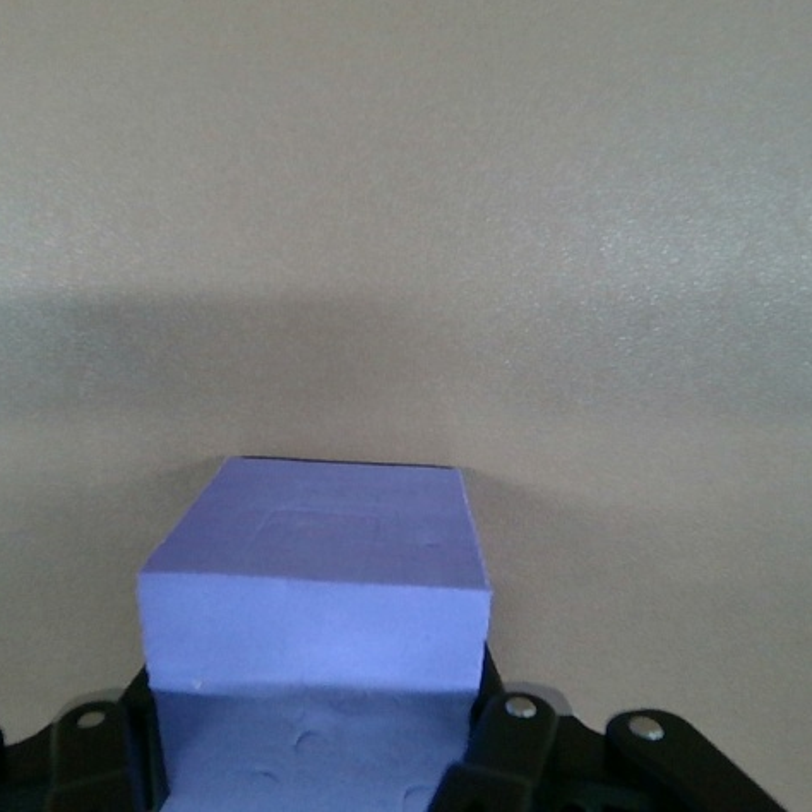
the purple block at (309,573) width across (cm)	5.9
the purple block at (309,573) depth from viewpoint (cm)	11.1
